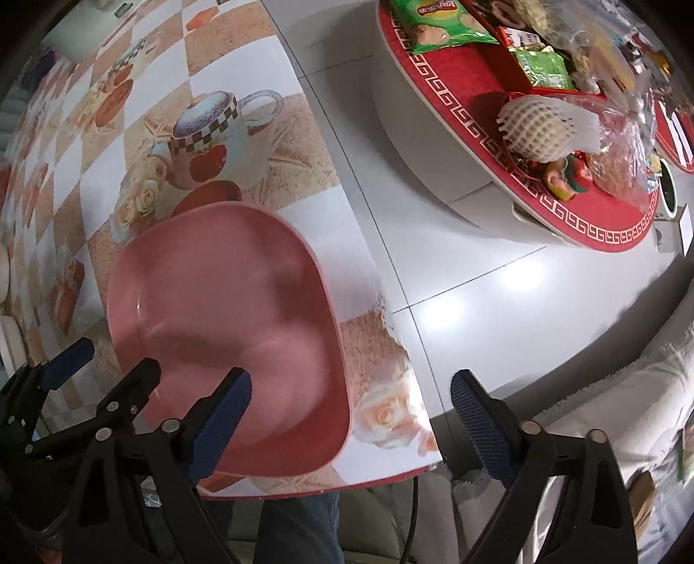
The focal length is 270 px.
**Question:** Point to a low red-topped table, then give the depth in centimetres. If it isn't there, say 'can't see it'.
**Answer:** (x=481, y=108), 24.6 cm

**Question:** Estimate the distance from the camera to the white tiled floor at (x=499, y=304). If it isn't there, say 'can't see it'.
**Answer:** 64.4 cm, roughly.

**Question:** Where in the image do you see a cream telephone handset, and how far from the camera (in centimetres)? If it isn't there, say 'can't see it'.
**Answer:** can't see it

